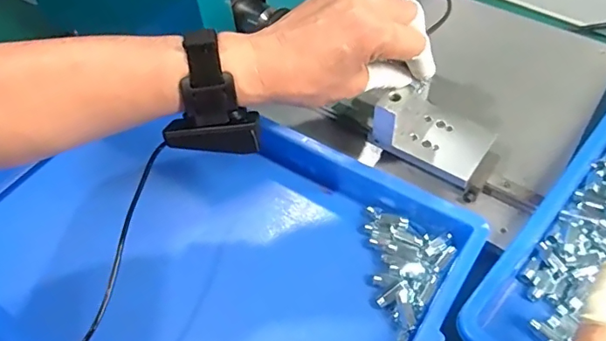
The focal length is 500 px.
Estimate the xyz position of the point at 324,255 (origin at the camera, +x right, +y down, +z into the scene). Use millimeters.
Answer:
(18, 73, 428)

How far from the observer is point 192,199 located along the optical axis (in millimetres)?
465

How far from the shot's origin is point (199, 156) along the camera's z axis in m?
0.495

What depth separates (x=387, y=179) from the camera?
421mm

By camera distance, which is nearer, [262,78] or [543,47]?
[262,78]

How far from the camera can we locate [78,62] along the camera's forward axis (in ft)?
1.046

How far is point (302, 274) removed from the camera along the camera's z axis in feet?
1.365

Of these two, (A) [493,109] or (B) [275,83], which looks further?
(A) [493,109]

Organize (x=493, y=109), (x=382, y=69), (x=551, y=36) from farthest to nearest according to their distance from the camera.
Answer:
(x=551, y=36) > (x=493, y=109) > (x=382, y=69)

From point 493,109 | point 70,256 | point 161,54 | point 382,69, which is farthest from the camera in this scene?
point 493,109

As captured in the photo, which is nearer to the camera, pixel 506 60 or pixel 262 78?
pixel 262 78

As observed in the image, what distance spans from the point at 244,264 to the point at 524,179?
252mm

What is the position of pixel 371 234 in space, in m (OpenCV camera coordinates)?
(0.059, 0.055, 0.429)

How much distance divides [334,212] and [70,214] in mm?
241

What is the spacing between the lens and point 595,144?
1.327 ft

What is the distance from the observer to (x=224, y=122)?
14.49 inches

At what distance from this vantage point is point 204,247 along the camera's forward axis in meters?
0.434

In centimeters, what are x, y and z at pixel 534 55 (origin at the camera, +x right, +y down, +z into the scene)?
(26.5, -13.1, 57.1)

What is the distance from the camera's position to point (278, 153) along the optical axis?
0.473 m

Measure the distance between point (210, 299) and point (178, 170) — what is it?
13.9cm

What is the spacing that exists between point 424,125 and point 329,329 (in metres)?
0.187

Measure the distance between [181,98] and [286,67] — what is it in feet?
0.243

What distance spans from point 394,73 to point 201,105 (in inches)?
5.87
